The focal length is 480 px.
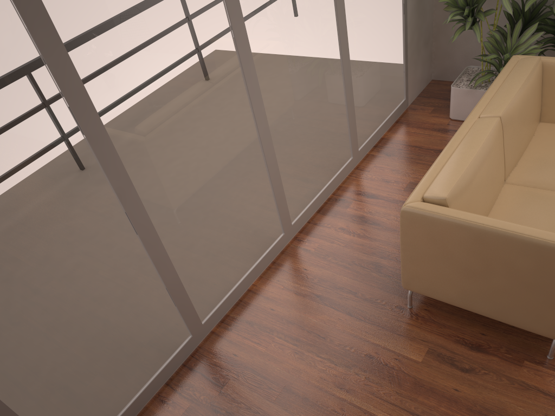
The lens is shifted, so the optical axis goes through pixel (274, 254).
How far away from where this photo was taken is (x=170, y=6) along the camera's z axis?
2167mm

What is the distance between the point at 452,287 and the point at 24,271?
2.09 metres

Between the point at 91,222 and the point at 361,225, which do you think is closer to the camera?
the point at 91,222

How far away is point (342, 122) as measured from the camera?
3707mm

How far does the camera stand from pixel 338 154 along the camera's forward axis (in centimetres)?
380

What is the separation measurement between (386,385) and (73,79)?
2.11 metres

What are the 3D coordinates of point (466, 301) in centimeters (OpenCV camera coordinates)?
(104, 25, 259)

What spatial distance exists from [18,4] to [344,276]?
231 centimetres

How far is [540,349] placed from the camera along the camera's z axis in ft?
8.43

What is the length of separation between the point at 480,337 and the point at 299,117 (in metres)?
1.79

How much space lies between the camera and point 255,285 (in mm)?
3344

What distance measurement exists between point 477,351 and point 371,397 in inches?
25.4

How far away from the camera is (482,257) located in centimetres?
232

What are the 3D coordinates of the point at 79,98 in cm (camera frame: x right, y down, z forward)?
(-79, -63, 194)

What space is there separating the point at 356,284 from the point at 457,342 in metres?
0.74

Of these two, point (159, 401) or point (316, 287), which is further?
point (316, 287)

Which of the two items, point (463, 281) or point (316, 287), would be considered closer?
point (463, 281)

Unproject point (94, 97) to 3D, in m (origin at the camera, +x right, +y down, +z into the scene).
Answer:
(-0.75, -0.66, 2.00)

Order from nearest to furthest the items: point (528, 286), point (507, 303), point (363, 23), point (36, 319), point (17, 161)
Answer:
point (17, 161) < point (36, 319) < point (528, 286) < point (507, 303) < point (363, 23)

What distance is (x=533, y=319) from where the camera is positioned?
94.1 inches

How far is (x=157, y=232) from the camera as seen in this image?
8.19ft

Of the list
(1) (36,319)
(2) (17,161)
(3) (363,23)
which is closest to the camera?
(2) (17,161)

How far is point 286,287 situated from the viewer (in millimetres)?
3264
